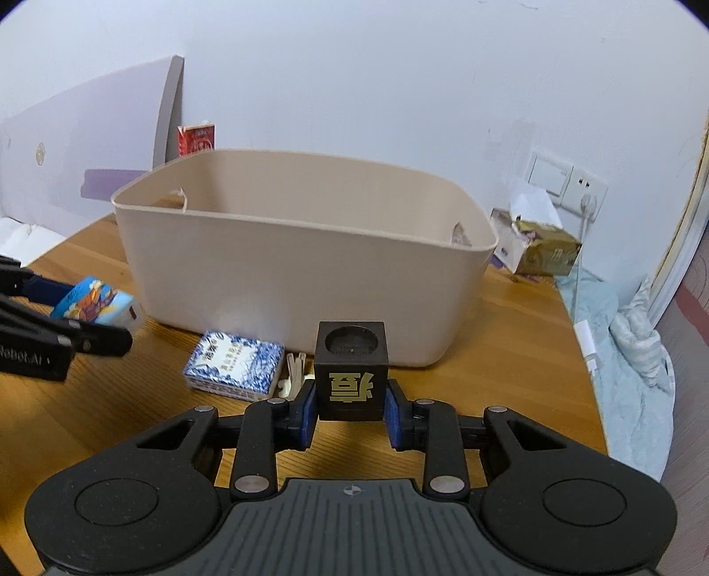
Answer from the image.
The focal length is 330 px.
The tissue pack at (95, 301) or the wall sockets at (567, 182), farther from camera?
the wall sockets
Depth to the gold-brown box at (545, 253), please. No need to be exact.
0.43 meters
Which is farther away in this picture, the bin at (301, 266) or the gold character at (351, 378)?
the bin
So how far away from us is the blue-and-white patterned pack at (235, 362) in this picture? No need to be exact.
0.22 meters
Camera-to-pixel (540, 68) range? No need to be exact.
0.40 meters
Along the viewing direction, how far away is the wooden table at (510, 355)? No need to be exact.
0.30 meters
How far would I have to move to get from the bin at (301, 266) to the blue-and-white patterned pack at (235, 362) in a straight line? No need to be exact.
0.09 meters
Could you estimate how far pixel (496, 419) is from the camera? No need to be exact.
0.08 meters
